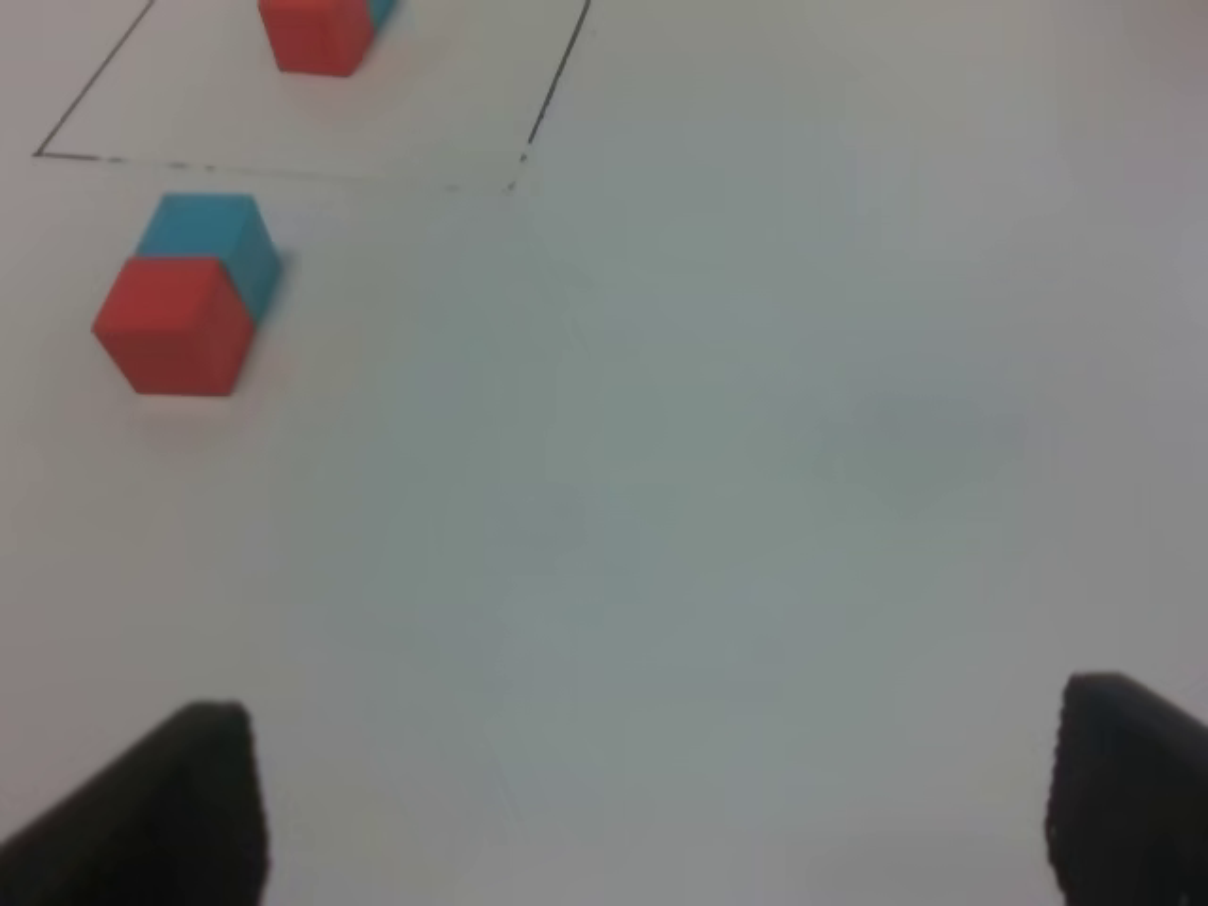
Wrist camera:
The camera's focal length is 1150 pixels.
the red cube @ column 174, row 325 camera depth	44.6 centimeters.
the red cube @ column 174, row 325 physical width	6.4 centimeters.
